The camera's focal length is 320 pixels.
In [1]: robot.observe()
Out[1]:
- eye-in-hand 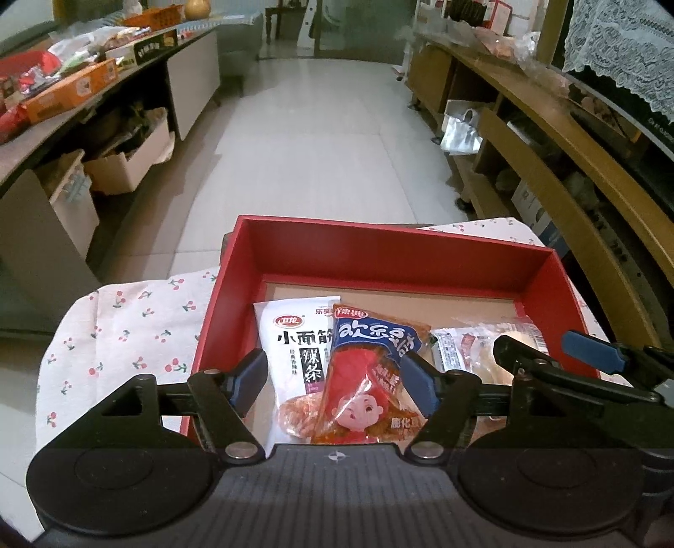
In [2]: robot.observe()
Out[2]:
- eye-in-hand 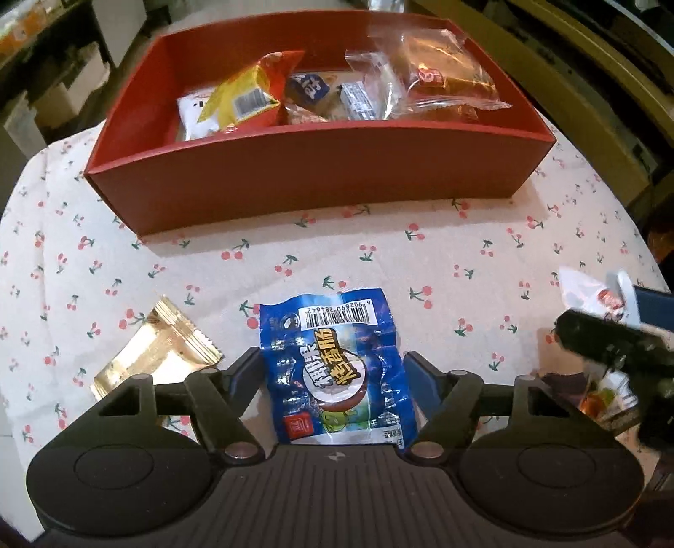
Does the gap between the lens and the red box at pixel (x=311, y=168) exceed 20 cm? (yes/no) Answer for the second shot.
No
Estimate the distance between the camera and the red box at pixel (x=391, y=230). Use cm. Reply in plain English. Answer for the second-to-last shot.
Maybe 24 cm.
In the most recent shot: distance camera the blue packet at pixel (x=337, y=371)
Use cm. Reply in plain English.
It's about 14 cm away.
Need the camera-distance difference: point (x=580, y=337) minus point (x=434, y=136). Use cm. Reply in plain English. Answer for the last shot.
-5 cm, approximately.
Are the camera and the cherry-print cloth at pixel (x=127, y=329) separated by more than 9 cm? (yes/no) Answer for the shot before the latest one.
Yes
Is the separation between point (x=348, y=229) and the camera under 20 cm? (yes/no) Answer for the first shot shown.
No
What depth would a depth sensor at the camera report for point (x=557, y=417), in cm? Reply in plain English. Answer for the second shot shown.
Its depth is about 6 cm.
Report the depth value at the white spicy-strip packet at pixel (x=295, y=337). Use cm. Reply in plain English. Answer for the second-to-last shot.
About 23 cm.
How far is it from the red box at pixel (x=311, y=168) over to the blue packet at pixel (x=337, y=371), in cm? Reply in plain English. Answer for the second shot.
Somewhere around 11 cm.
